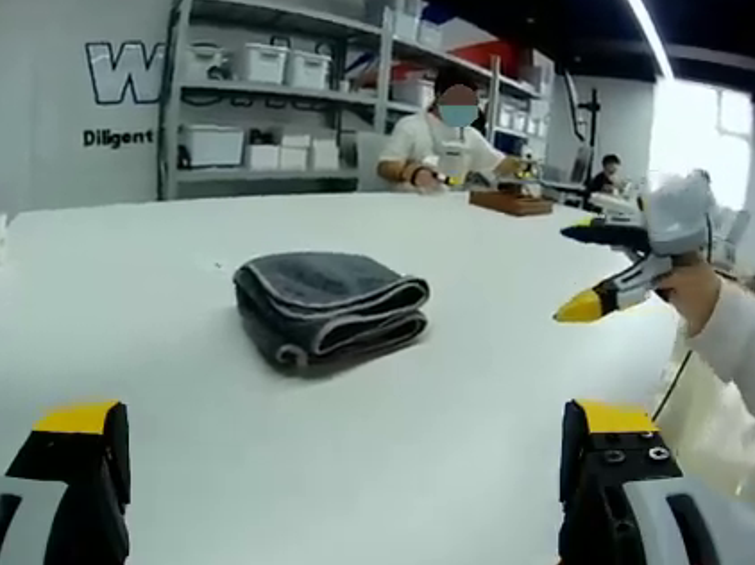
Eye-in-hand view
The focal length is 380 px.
The camera sees the dark grey towel at a depth of 37 centimetres.
From one end to the other, the dark grey towel is roughly 21 centimetres.
